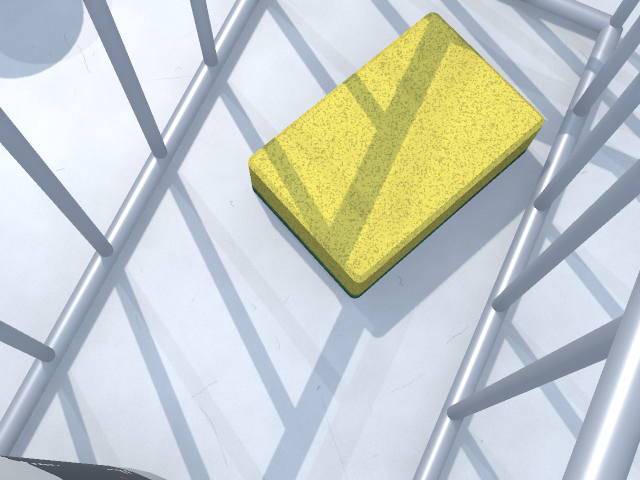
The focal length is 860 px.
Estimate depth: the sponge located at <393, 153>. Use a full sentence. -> As far as I can tell, the sponge located at <393, 153> is 0.338 metres from the camera.
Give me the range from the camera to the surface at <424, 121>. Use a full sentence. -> The z-distance from the camera to the surface at <424, 121> is 0.342 metres.
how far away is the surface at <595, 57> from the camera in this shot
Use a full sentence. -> The z-distance from the camera to the surface at <595, 57> is 0.376 metres.
